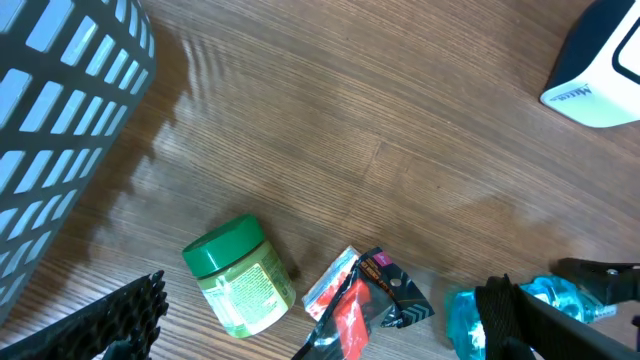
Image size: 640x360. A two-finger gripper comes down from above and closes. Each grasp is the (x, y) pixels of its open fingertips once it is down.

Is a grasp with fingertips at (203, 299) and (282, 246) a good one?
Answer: Yes

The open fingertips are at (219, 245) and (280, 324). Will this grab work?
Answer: No

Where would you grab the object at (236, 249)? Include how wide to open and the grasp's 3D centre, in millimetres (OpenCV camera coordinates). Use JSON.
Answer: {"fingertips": [[196, 296], [288, 248]], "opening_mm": 85, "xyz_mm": [-65, 77, 274]}

